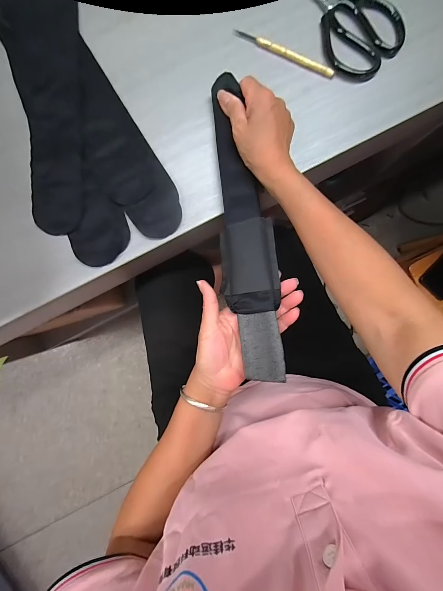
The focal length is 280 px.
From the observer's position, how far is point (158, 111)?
1.256 ft

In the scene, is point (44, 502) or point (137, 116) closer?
point (137, 116)

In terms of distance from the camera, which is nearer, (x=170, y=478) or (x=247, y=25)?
(x=170, y=478)

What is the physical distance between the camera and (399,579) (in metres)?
0.159

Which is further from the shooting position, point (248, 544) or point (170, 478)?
point (170, 478)

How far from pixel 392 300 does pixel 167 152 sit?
32.8cm

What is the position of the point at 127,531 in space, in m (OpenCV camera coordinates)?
(-0.104, 0.260, 0.311)

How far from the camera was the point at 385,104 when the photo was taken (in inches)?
15.13

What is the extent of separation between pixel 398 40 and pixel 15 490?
1.675 m

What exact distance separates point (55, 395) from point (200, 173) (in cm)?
109.7

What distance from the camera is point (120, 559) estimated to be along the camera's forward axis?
0.851ft

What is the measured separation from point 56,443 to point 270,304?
46.42 inches

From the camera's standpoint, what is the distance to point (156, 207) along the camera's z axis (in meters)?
0.375

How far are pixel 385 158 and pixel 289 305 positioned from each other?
0.739m

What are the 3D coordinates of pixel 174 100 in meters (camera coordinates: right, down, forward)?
(-0.064, -0.266, 0.385)

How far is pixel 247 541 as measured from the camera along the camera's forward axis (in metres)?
0.205

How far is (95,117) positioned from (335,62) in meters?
0.332

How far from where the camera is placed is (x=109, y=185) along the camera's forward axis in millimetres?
372

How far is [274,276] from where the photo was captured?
34.5 centimetres

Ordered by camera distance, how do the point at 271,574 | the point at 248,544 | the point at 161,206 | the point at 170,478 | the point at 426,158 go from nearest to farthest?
1. the point at 271,574
2. the point at 248,544
3. the point at 170,478
4. the point at 161,206
5. the point at 426,158

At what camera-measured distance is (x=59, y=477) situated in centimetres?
109.2

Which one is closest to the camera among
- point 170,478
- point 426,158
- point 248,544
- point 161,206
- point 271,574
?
point 271,574

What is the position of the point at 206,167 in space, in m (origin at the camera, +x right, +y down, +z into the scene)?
(-0.021, -0.173, 0.381)
